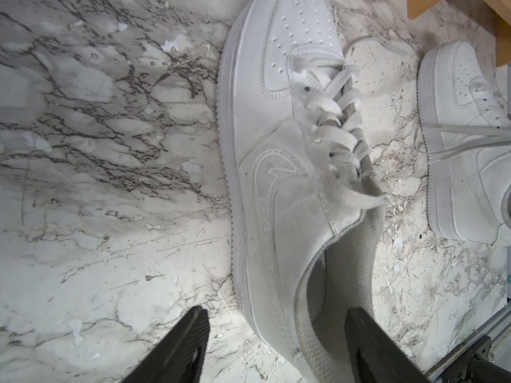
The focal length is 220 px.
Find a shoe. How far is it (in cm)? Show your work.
Pixel: (481, 148)
Edges: (472, 47), (489, 243)
Apparent span = √((489 - 472)² + (243 - 47)²) = 197 px
Real span ≈ 25.8 cm
Distance from the camera = focal length · real span / apparent span = 220 · 25.8 / 197 = 28.8 cm
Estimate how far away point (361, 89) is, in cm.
27.1
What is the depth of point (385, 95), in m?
0.30
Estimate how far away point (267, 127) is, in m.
0.15
